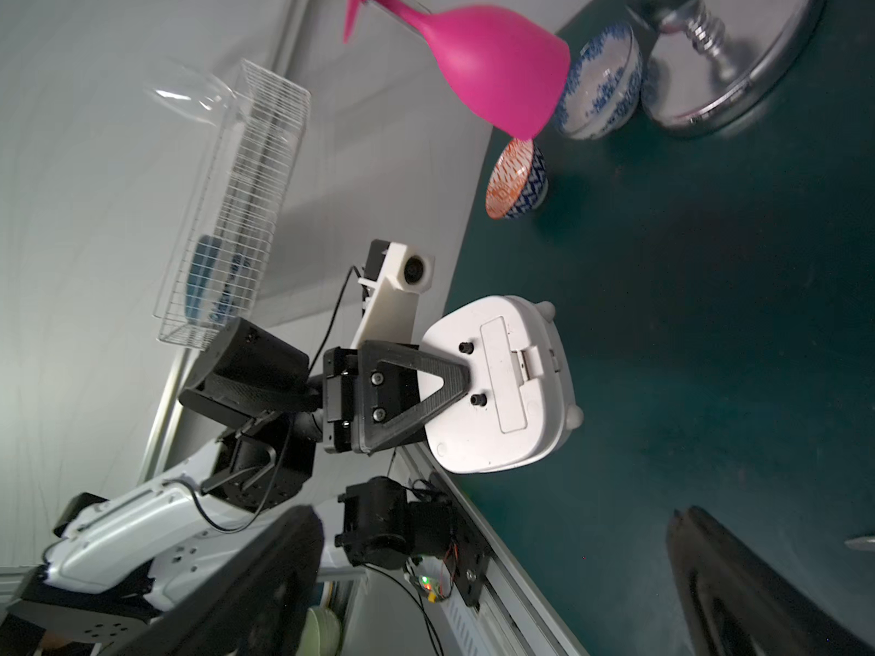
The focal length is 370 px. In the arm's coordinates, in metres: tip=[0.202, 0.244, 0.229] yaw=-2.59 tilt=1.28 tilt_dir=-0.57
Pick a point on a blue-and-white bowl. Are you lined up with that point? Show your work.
Blue-and-white bowl: at (601, 94)
Spot straight below the gripper: (822, 557)
Error right in the picture ≈ -0.013 m
Error up in the picture ≈ 0.395 m
Picture right, in the arm's axes = (cos(yaw), sin(yaw)) = (cos(-2.59), sin(-2.59)) = (-0.852, -0.524)
Picture up, in the arm's axes = (-sin(yaw), cos(yaw)) = (0.524, -0.852)
Move = error right × picture right + error up × picture up = -0.013 × (-0.852, -0.524) + 0.395 × (0.524, -0.852) = (0.218, -0.330) m
New position = tip + move = (0.202, 0.244) + (0.218, -0.330) = (0.420, -0.086) m
Distance to move = √(0.218² + (-0.330)²) = 0.396 m
Lined up (within 0.02 m)? 0.396 ≥ 0.02, so no
